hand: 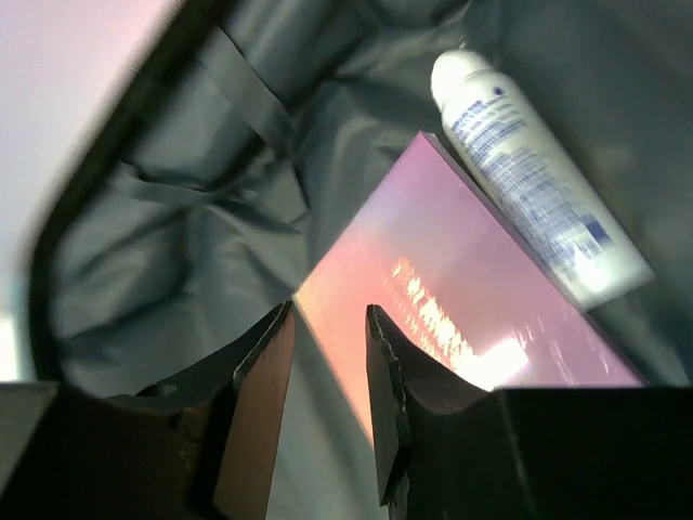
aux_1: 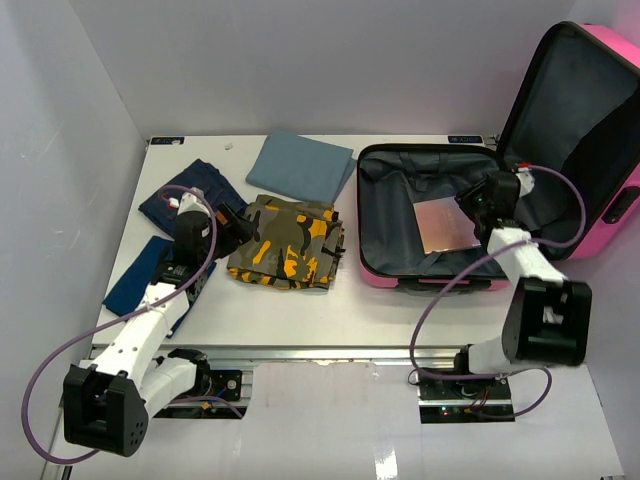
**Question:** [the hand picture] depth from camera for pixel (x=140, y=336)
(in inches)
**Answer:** 14 inches

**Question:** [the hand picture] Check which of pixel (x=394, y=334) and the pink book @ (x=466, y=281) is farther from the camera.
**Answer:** the pink book @ (x=466, y=281)

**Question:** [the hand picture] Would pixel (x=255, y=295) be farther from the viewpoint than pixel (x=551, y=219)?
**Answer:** yes

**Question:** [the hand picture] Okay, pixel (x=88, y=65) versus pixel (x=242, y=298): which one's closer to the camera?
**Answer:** pixel (x=88, y=65)

